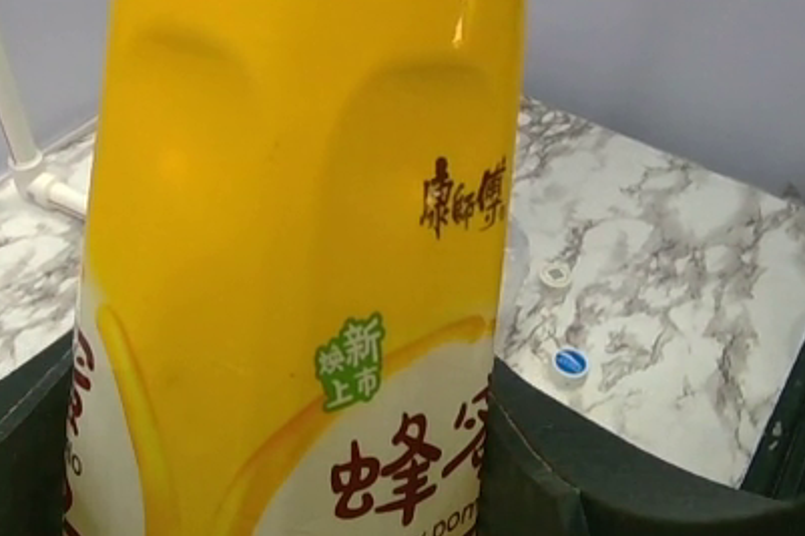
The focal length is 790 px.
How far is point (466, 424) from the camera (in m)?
0.093
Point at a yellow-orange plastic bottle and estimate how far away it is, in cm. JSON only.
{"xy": [300, 227], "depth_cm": 7.9}
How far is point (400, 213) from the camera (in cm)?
8.0
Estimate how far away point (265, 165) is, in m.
0.078
